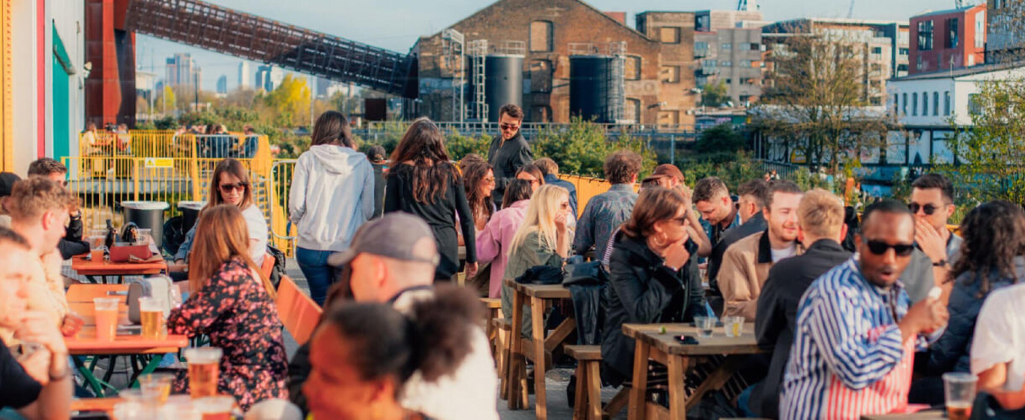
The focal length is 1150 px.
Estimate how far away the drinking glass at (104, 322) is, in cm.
545.3
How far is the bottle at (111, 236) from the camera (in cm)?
969.5
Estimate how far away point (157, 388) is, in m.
3.492
